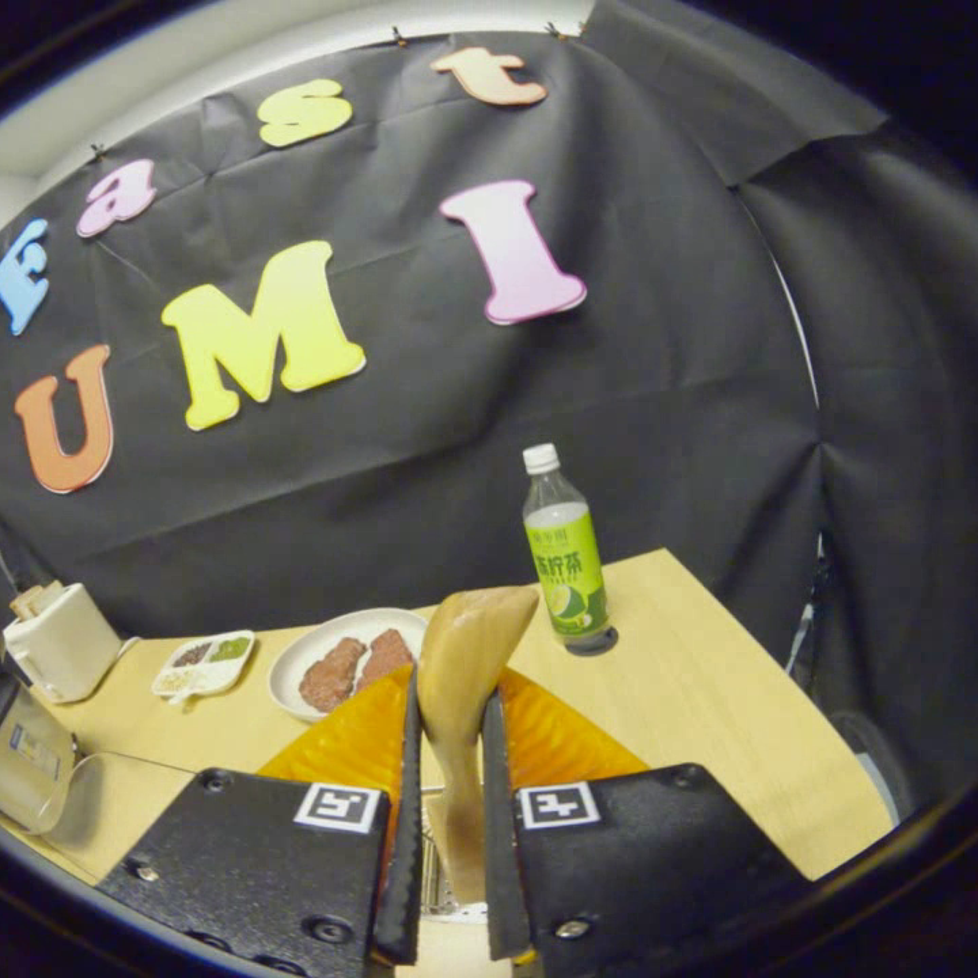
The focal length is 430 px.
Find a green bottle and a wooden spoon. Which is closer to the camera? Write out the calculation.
Green bottle: at (567, 557), depth ≈ 38.5 cm
Wooden spoon: at (470, 652), depth ≈ 11.0 cm
Comparison: 11.0 < 38.5
Answer: wooden spoon
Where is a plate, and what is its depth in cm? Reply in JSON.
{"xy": [294, 668], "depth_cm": 47.0}
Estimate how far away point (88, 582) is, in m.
0.68
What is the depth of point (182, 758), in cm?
32.4
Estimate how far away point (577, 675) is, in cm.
36.6
